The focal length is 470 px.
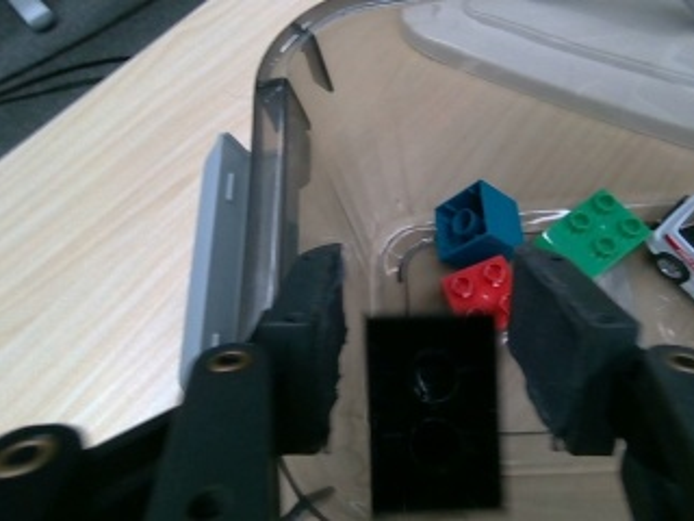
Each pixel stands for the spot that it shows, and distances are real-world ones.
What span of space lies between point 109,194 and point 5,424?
136 millimetres

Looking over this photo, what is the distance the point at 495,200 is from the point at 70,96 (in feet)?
4.458

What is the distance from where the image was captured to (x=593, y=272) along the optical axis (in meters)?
0.205

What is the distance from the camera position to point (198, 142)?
30.6 cm

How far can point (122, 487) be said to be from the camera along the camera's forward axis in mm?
65

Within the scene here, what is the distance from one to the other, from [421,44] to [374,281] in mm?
164

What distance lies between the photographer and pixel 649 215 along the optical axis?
0.235 metres

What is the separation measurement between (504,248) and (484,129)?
0.093 metres

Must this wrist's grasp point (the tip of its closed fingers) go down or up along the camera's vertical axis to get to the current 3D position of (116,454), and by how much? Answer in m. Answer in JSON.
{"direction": "down", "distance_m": 0.018}

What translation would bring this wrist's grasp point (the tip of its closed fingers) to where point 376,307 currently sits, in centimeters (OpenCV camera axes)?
(-0.4, 1.6, 12.9)

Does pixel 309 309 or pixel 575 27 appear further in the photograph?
pixel 575 27

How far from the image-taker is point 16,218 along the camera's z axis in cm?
30.7

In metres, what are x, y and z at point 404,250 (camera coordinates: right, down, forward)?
(0.031, -0.005, 0.250)

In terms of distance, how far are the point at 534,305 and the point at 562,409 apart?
2.0 centimetres

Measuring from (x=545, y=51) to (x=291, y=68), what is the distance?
205 mm

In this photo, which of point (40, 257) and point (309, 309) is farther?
point (40, 257)

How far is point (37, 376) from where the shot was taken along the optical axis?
0.860ft

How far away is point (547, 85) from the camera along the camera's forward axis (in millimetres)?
270

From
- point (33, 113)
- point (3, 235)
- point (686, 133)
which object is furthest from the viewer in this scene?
point (33, 113)

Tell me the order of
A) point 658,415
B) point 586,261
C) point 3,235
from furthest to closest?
point 3,235 > point 586,261 > point 658,415

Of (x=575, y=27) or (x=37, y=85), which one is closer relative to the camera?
(x=575, y=27)

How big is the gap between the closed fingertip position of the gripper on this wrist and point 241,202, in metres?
0.073

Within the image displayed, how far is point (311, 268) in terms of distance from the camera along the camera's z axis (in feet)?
0.331

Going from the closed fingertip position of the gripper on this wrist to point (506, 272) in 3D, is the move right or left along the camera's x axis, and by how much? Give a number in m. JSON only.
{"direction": "right", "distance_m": 0.054}

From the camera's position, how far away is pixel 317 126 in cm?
16.4

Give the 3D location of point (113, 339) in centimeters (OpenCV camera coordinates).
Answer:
(-12.4, 4.2, 26.3)

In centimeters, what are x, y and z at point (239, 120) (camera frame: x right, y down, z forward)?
(-6.8, -9.0, 30.8)
